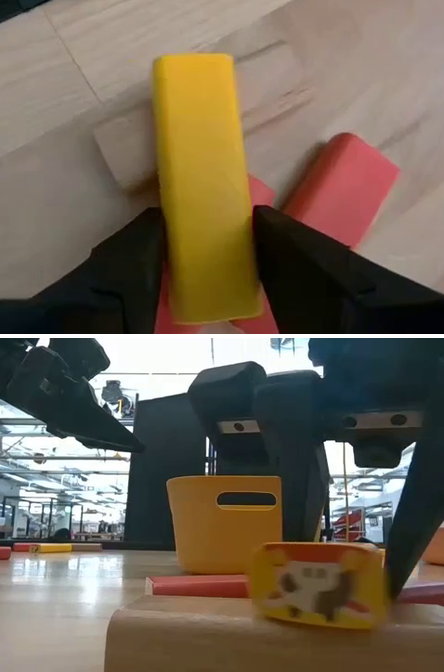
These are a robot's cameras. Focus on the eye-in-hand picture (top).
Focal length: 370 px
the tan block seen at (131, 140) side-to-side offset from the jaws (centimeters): left by 2
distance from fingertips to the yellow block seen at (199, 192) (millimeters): 16
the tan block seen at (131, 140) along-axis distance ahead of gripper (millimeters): 10
